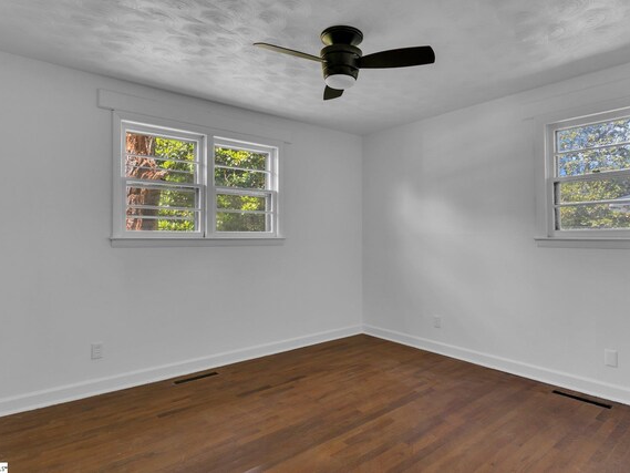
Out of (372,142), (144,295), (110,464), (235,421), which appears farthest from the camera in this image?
(372,142)

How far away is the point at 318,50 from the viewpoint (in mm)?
2796

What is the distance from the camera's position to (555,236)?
339cm

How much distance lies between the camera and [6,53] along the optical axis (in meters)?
2.96

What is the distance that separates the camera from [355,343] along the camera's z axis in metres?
4.68

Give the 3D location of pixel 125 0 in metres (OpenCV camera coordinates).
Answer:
(-1.07, -1.33, 2.25)

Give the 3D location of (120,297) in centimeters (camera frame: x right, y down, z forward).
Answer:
(-167, 52, 342)

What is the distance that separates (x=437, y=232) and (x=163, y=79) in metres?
3.13

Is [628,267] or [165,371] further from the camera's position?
[165,371]

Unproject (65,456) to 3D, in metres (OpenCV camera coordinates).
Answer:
(-1.46, 1.29, 2.34)

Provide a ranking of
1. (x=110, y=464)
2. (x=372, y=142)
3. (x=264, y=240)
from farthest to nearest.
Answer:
(x=372, y=142) → (x=264, y=240) → (x=110, y=464)

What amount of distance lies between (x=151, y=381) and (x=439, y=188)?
3489 millimetres

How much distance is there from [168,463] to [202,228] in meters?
2.16

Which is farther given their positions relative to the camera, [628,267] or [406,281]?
[406,281]

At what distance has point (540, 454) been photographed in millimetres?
2263

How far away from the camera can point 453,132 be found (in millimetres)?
4198

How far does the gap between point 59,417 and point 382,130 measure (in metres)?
4.32

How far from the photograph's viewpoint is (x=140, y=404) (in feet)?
10.0

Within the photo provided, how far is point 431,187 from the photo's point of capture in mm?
4431

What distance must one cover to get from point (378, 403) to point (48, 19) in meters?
3.42

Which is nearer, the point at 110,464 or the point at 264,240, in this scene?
the point at 110,464

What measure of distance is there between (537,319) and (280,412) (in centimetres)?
242

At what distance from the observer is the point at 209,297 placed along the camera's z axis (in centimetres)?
393
